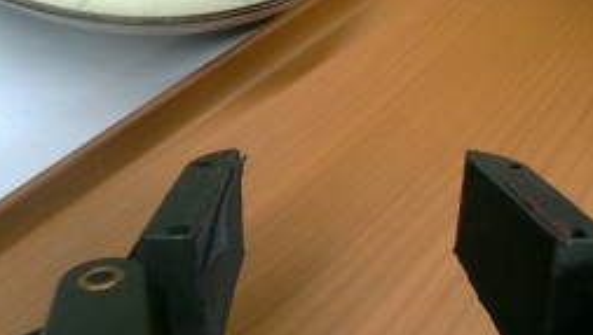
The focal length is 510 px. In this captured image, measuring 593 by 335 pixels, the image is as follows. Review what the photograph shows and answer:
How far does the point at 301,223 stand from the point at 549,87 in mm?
140

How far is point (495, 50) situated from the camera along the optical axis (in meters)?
0.240

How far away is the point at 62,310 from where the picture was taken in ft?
0.199

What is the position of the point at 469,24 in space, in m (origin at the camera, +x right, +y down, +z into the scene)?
(0.084, -0.069, 0.244)

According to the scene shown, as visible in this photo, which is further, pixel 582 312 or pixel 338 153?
pixel 338 153

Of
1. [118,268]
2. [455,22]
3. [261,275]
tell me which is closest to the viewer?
[118,268]

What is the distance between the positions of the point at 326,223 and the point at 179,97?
2.78 inches

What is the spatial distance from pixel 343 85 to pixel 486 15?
90 mm

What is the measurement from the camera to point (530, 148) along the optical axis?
22.1 cm

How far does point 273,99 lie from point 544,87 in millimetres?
130

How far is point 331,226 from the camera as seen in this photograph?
19.0 cm

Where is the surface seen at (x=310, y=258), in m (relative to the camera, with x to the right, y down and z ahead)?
(0.005, 0.033, 0.183)

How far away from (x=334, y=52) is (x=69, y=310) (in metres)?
0.178

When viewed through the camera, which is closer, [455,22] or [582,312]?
[582,312]

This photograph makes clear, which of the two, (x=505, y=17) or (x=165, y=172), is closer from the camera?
(x=165, y=172)

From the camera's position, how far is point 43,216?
0.154 meters

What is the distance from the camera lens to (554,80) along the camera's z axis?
0.239m

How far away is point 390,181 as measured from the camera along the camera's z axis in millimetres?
202

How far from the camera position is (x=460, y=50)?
0.774 ft

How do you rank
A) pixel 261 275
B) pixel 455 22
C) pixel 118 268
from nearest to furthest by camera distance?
pixel 118 268
pixel 261 275
pixel 455 22

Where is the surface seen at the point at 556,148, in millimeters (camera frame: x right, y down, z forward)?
(115, -8, 223)

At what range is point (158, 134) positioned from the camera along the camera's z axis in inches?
7.08

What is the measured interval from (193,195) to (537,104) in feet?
0.651
